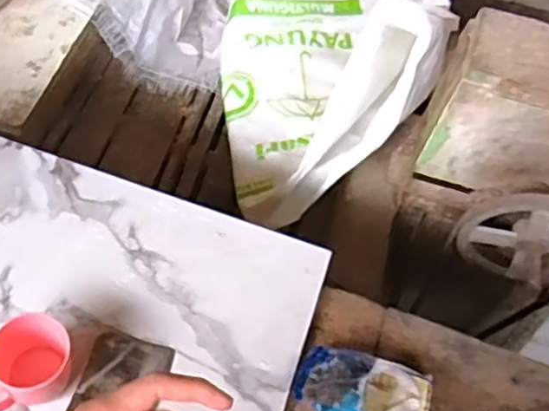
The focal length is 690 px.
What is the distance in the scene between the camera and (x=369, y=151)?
43.65 inches

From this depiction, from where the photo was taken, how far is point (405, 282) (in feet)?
4.054

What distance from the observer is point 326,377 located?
2.376 ft

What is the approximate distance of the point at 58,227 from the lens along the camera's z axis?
0.782 metres

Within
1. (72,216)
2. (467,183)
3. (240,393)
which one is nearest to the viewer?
(240,393)

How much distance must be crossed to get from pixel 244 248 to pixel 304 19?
67.3cm

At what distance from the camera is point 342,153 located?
1.131 metres

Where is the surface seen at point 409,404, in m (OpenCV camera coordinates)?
(0.128, 0.191, 0.707)

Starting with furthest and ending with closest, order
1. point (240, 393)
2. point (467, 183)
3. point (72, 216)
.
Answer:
point (467, 183)
point (72, 216)
point (240, 393)

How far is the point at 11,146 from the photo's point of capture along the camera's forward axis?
83.7cm

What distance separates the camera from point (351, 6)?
1365 mm

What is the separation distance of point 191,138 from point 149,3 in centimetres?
29.6

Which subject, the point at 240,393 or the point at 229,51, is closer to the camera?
the point at 240,393

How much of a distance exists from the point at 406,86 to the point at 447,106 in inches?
4.01

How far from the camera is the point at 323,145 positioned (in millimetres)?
1122

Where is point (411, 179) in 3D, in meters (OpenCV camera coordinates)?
(0.213, -0.043, 1.129)

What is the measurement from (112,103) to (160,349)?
799 millimetres

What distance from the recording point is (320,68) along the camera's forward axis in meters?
1.288

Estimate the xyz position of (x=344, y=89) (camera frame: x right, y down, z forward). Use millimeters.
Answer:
(110, -187, 1117)

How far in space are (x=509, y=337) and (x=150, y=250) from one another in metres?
0.787

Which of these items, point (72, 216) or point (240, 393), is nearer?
point (240, 393)

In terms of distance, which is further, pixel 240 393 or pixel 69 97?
pixel 69 97

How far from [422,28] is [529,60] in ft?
0.528
